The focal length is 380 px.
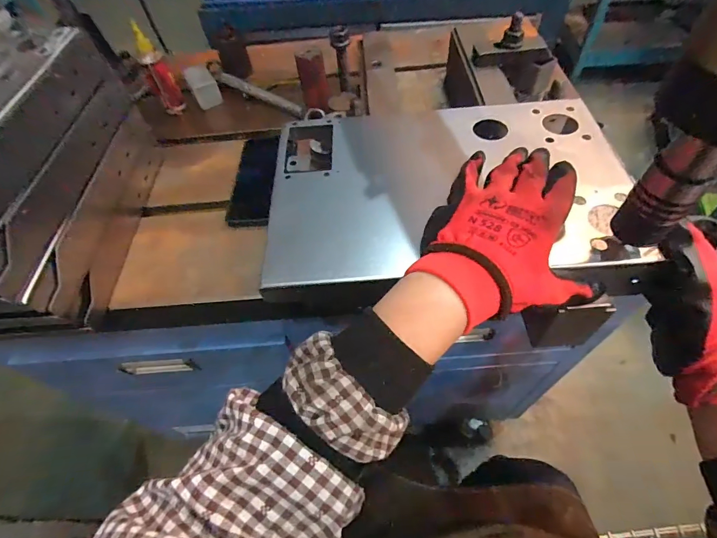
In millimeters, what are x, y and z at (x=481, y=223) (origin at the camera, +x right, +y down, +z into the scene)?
(83, -31, 254)

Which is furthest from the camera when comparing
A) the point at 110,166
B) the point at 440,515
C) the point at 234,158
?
the point at 234,158

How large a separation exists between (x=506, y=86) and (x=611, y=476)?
3.245 feet

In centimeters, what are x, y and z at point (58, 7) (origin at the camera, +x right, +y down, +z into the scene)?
(-50.5, -44.0, 64.5)

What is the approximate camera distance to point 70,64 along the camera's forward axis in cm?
41.6

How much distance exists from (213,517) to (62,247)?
0.330 m

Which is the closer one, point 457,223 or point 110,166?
point 457,223

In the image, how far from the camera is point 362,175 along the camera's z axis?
0.342m

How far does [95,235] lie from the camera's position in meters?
0.431

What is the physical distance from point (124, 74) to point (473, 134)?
2.490 feet

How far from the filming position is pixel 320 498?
0.193 metres

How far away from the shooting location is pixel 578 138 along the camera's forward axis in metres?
0.345

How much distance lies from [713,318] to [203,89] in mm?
703

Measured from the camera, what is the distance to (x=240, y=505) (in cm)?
19.3

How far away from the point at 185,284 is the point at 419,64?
54.8 cm

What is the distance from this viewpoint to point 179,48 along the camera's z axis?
2.934 feet

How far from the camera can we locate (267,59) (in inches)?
29.05

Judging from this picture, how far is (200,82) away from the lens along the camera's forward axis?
2.119ft

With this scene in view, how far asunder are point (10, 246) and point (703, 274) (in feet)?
1.762

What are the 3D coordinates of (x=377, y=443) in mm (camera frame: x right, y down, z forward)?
(11, 104, 224)

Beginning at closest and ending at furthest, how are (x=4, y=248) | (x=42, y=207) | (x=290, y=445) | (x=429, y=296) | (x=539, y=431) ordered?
(x=290, y=445) → (x=429, y=296) → (x=4, y=248) → (x=42, y=207) → (x=539, y=431)

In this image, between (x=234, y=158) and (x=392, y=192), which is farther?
(x=234, y=158)

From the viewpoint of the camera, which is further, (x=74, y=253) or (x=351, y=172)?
(x=74, y=253)
